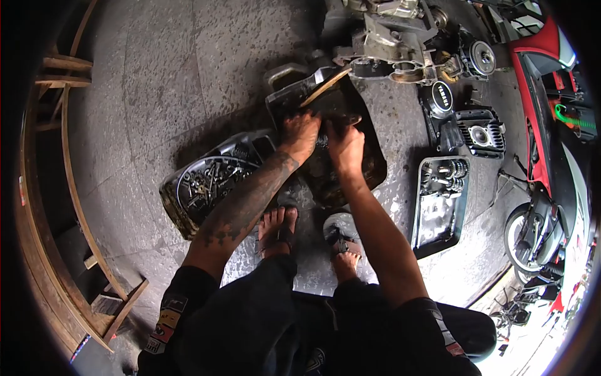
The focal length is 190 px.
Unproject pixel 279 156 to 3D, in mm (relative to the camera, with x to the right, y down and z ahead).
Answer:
(-52, -53, 329)

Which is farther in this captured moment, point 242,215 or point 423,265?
point 423,265

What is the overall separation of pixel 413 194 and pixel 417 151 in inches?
5.18

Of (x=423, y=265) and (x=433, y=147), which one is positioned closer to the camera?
(x=433, y=147)

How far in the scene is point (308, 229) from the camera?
1.719ft

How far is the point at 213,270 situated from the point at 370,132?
39.3cm

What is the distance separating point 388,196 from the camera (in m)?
0.532

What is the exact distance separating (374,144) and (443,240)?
1.660 ft

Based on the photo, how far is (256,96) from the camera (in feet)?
1.383

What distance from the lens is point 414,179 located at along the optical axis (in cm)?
52.6

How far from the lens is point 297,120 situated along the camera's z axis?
363 mm

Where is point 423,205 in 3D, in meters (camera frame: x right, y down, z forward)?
(0.375, 0.060, 0.554)

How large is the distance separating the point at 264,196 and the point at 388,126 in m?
0.384

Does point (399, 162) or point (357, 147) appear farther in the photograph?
point (399, 162)

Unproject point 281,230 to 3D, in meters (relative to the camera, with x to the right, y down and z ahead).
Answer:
(-0.069, 0.107, 0.465)

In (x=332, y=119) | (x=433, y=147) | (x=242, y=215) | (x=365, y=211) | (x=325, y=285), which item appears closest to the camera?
(x=242, y=215)

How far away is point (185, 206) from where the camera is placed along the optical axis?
1.457ft

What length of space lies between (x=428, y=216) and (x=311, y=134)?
49.8 cm

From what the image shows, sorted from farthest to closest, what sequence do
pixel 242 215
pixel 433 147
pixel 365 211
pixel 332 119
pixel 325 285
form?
pixel 325 285 → pixel 433 147 → pixel 332 119 → pixel 365 211 → pixel 242 215

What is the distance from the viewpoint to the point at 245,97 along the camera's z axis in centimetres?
41.8

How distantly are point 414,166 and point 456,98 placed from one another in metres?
0.316

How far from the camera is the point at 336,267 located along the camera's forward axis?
0.494 meters

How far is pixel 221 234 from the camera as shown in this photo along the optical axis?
0.812ft
